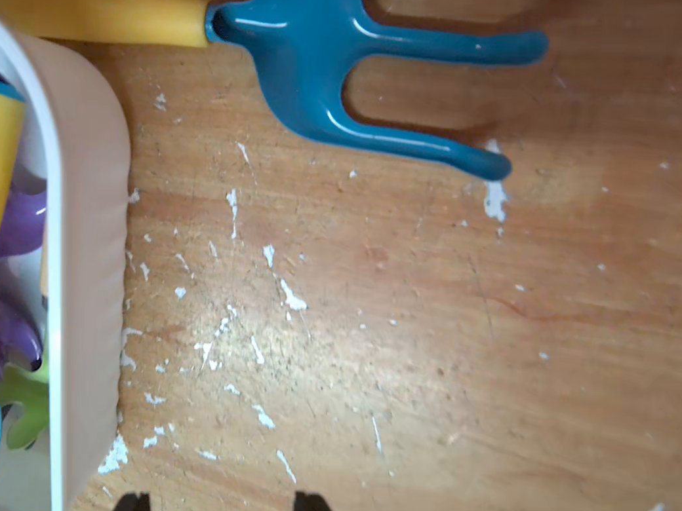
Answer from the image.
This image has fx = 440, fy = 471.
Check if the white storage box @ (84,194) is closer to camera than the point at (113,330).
Yes

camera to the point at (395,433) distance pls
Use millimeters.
The camera is 212 millimeters from the point at (395,433).

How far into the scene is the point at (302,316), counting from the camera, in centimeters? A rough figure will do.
I'd say 20 centimeters.

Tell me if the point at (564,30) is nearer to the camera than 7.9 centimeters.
No

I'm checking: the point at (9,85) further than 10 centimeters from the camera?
Yes

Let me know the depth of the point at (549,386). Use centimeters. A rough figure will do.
Roughly 20 centimeters from the viewpoint.

